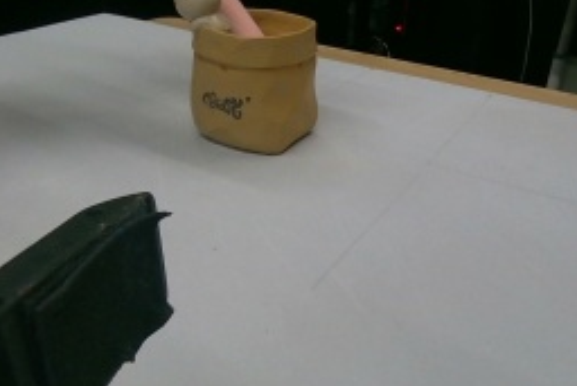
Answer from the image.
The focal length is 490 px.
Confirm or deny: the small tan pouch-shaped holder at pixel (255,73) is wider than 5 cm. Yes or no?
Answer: Yes.
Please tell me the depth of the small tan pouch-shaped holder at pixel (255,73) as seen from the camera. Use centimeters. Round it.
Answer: 29
